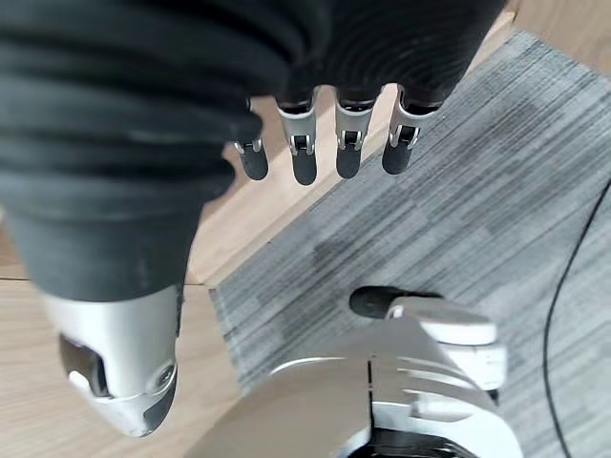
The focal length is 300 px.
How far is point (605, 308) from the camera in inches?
19.50

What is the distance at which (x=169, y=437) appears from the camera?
0.418 meters

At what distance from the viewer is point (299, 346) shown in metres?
0.655

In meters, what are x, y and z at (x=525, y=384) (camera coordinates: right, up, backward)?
(0.407, -0.245, -0.520)

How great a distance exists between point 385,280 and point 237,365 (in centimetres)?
35.9

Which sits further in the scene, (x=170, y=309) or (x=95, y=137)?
(x=170, y=309)

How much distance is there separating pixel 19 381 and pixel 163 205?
0.356m

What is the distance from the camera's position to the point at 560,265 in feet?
1.713

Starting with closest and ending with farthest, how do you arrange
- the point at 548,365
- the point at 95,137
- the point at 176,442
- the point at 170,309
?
the point at 95,137 < the point at 170,309 < the point at 176,442 < the point at 548,365

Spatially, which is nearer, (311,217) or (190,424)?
(190,424)

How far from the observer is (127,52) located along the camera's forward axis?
4.0 centimetres

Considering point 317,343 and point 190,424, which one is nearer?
point 190,424

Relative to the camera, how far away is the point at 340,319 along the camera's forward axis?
2.073ft

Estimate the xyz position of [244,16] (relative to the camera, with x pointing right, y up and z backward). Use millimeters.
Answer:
(-6, 31, -42)

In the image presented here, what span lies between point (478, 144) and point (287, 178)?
377 mm

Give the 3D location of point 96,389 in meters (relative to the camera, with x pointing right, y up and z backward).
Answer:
(-0.049, -0.037, -0.076)

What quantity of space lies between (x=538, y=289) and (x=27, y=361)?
2.409 feet

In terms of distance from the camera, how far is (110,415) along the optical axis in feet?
0.287

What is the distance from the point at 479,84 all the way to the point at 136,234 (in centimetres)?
74.2

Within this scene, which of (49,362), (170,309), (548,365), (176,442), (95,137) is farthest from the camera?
(548,365)

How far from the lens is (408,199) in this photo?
2.013 ft

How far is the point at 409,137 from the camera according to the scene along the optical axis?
0.156 m

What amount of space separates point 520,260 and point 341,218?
0.333 metres
